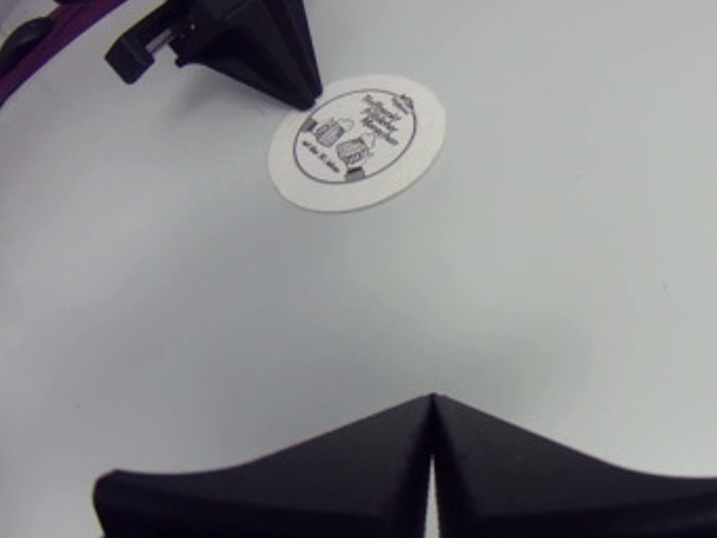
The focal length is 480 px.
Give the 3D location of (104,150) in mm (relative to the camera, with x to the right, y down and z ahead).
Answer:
(-203, -91, 333)

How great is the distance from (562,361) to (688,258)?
0.08 m

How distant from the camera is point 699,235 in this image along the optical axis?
181mm

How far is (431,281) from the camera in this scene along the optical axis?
0.683 ft

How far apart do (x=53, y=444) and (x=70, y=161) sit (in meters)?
0.23

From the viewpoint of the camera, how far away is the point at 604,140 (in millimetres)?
216

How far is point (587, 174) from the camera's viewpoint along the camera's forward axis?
8.28 inches

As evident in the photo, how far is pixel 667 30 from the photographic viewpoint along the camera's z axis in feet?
0.79

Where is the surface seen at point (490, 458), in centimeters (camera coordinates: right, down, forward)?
(2.2, 3.2, 7.5)

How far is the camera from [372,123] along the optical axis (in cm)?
26.1

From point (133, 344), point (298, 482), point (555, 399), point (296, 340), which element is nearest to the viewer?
point (298, 482)

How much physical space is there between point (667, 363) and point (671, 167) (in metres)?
0.10

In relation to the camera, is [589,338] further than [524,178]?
No

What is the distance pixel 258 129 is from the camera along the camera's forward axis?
0.28 m

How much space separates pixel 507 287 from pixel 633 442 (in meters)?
0.08

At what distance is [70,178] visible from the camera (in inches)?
13.17

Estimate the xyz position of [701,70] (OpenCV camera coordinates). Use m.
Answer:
(0.204, -0.126, 0.221)

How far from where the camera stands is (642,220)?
0.19 meters

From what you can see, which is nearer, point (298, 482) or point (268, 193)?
point (298, 482)

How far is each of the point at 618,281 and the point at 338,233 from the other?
13.2 cm

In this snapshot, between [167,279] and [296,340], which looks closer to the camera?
[296,340]

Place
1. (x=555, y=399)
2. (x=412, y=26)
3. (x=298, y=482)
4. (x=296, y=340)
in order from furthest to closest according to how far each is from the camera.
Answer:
(x=412, y=26), (x=296, y=340), (x=555, y=399), (x=298, y=482)

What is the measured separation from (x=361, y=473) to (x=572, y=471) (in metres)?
0.03
